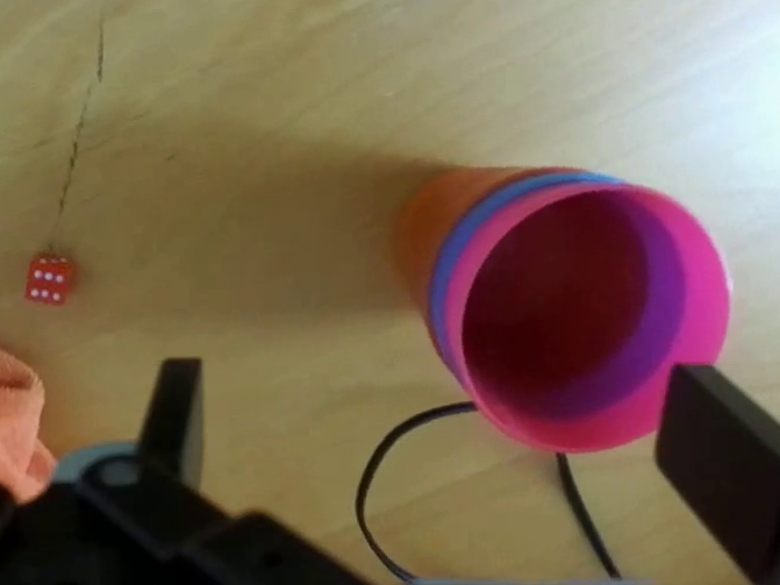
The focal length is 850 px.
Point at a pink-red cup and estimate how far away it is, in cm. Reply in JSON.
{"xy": [586, 285], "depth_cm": 31.6}
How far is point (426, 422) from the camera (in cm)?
36.8
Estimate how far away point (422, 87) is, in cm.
32.8
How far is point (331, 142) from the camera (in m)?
0.331
